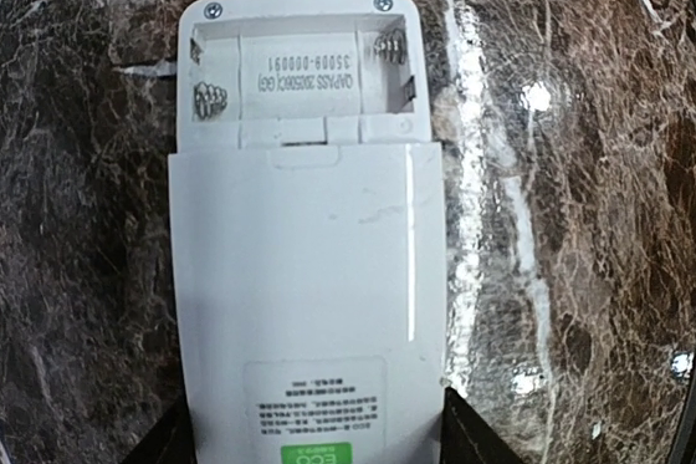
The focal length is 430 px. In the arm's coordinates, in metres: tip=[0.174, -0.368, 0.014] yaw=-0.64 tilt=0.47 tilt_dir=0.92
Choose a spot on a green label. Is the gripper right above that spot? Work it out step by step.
Green label: pixel (329, 455)
Where the gripper would land: (320, 413)
Error right in the image ≈ 0.002 m
Error up in the image ≈ -0.004 m
Image right, in the arm's axes = (cos(yaw), sin(yaw)) = (cos(-0.64), sin(-0.64)) = (0.802, -0.597)
Image up, in the arm's axes = (-sin(yaw), cos(yaw)) = (0.597, 0.802)
Move = error right × image right + error up × image up = 0.002 × (0.802, -0.597) + (-0.004) × (0.597, 0.802) = (-0.001, -0.004) m
New position = tip + move = (0.174, -0.368) + (-0.001, -0.004) = (0.173, -0.372) m
Length of the move = √((-0.001)² + (-0.004)²) = 0.004 m
Lined up (within 0.02 m)? 0.004 < 0.02, so yes
